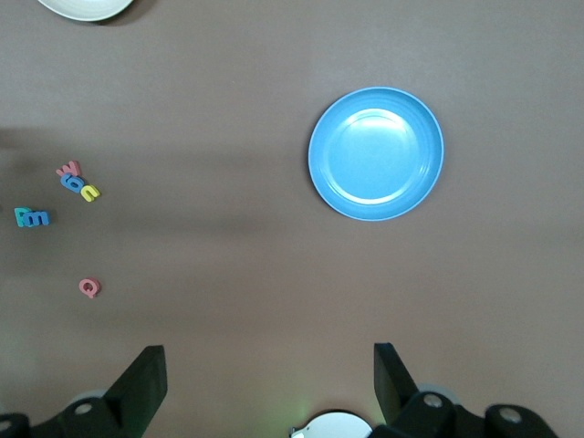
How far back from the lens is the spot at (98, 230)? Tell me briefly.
The camera sees the spot at (98, 230) at a depth of 60.3 centimeters.
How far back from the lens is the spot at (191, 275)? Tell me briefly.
The camera sees the spot at (191, 275) at a depth of 61.9 centimeters.
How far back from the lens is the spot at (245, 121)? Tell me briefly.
The camera sees the spot at (245, 121) at a depth of 53.7 centimeters.
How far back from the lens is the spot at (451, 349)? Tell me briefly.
The camera sees the spot at (451, 349) at a depth of 63.6 centimeters.
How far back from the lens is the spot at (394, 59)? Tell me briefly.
The camera sees the spot at (394, 59) at a depth of 50.2 centimeters.
